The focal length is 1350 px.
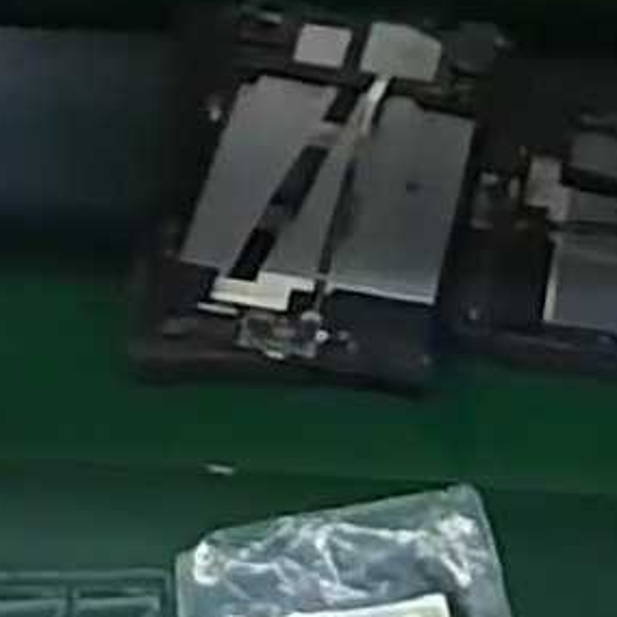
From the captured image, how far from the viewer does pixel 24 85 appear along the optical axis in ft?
2.582

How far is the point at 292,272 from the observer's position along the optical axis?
693mm

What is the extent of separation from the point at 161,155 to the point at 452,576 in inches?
11.49

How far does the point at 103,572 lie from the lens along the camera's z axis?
62.2cm

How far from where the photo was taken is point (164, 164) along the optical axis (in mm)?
746

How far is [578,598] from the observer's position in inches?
22.43

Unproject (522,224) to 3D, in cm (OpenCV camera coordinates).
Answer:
(11.0, -4.3, 69.8)

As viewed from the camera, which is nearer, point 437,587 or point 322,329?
point 437,587

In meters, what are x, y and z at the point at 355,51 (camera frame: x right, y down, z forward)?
(0.027, -0.144, 0.782)

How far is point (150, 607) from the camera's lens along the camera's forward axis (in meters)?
0.601

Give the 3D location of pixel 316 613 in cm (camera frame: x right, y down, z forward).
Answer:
(0.3, 13.0, 56.7)

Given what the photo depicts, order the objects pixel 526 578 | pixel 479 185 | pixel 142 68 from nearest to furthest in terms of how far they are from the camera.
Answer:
pixel 526 578
pixel 479 185
pixel 142 68

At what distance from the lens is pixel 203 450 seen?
2.149 ft

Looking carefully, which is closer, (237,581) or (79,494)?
(237,581)

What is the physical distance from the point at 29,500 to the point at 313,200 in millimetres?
215

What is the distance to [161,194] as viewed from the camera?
73.4cm

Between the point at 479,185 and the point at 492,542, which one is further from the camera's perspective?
the point at 479,185

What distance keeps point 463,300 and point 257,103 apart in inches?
6.90

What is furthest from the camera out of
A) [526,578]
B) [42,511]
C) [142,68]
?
[142,68]

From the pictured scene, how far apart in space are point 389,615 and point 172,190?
10.90 inches

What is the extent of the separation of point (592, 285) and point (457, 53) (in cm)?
17.6

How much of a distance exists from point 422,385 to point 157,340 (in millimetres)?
130

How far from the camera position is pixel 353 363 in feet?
2.157
